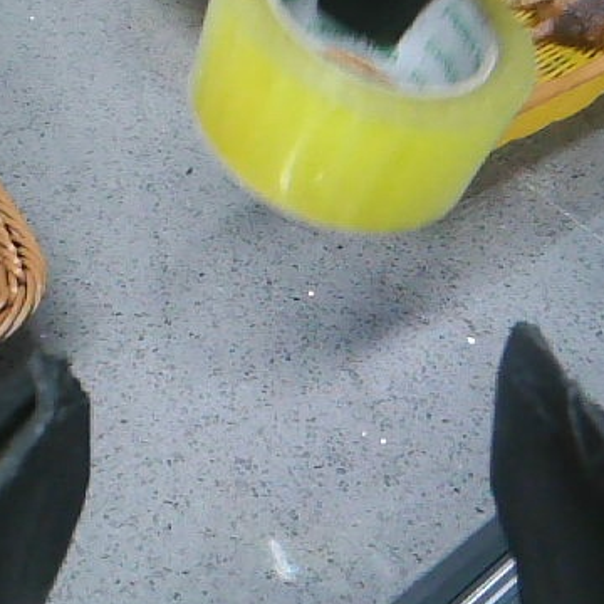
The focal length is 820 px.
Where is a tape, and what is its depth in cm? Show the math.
Pixel: (359, 136)
Edge pixels: (207, 16), (497, 143)
Size in pixels = √((497 − 207)² + (143 − 16)²) = 317 px
Real size ≈ 10.1 cm
Distance = focal length × real size ÷ size in pixels = 820 × 10.1 ÷ 317 = 26.1 cm
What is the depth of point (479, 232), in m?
0.443
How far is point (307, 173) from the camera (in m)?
0.254
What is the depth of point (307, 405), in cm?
36.2
